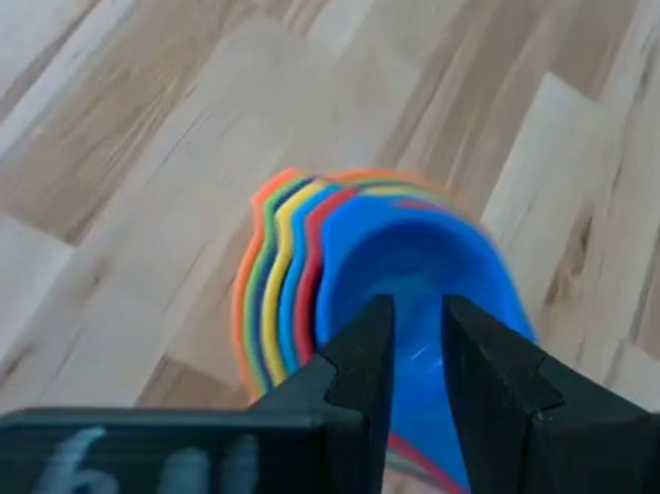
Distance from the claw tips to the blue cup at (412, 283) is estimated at 0.026 metres.
